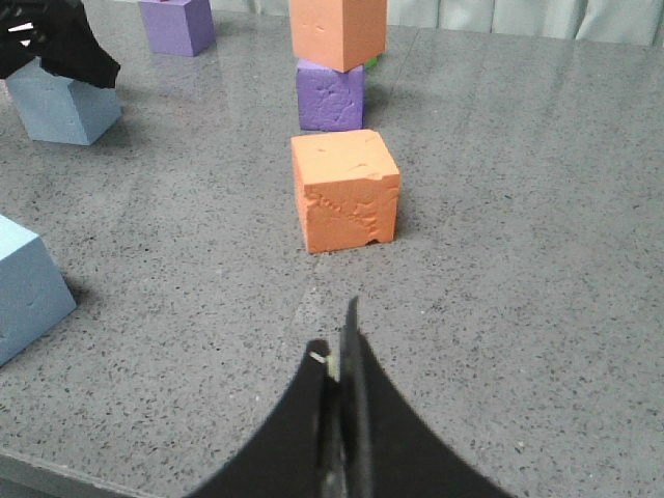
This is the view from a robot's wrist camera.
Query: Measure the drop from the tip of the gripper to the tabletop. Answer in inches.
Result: 5.7in
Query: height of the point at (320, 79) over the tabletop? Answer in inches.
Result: 2.0in
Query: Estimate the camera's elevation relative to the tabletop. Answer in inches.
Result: 9.6in
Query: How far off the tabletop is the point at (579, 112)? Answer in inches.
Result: 0.0in
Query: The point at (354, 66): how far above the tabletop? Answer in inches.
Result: 2.5in
